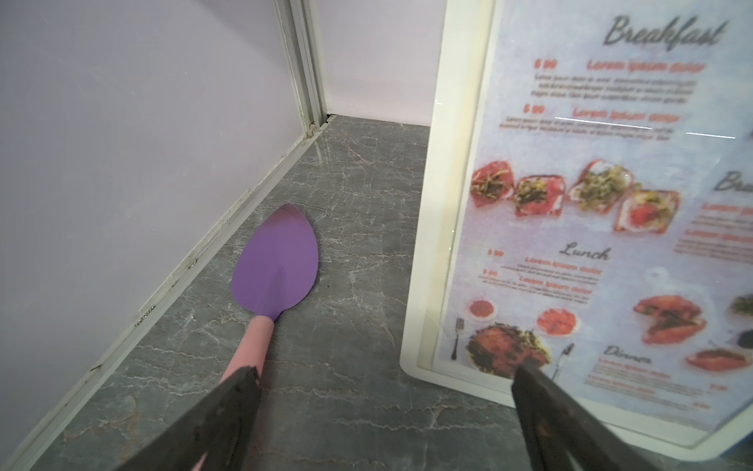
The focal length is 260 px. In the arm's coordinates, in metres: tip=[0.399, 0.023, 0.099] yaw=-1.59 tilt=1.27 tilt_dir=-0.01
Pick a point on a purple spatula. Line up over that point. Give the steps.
Purple spatula: pixel (277, 265)
Spot straight below the gripper: (382, 436)
Error right in the picture ≈ -0.091 m
Error up in the picture ≈ 0.114 m
Picture right, in the arm's axes = (cos(yaw), sin(yaw)) = (cos(-1.59), sin(-1.59)) = (-0.019, -1.000)
Picture up, in the arm's axes = (-sin(yaw), cos(yaw)) = (1.000, -0.019)
Move = error right × picture right + error up × picture up = -0.091 × (-0.019, -1.000) + 0.114 × (1.000, -0.019) = (0.116, 0.089) m
Goal = tip + move = (0.399, 0.023) + (0.116, 0.089) = (0.515, 0.112) m
Length of the move = √(0.116² + 0.089²) = 0.146 m
Lined up to begin with (within 0.02 m)? 0.146 ≥ 0.02, so no
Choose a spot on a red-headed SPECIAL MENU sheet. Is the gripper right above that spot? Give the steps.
Red-headed SPECIAL MENU sheet: pixel (611, 204)
Spot straight below the gripper: (382, 436)
Error right in the picture ≈ 0.086 m
Error up in the picture ≈ 0.044 m
Picture right, in the arm's axes = (cos(yaw), sin(yaw)) = (cos(-1.59), sin(-1.59)) = (-0.019, -1.000)
Picture up, in the arm's axes = (-sin(yaw), cos(yaw)) = (1.000, -0.019)
Move = error right × picture right + error up × picture up = 0.086 × (-0.019, -1.000) + 0.044 × (1.000, -0.019) = (0.042, -0.087) m
Goal = tip + move = (0.399, 0.023) + (0.042, -0.087) = (0.441, -0.064) m
Length of the move = √(0.042² + (-0.087)²) = 0.097 m
Lined up (within 0.02 m)? 0.097 ≥ 0.02, so no
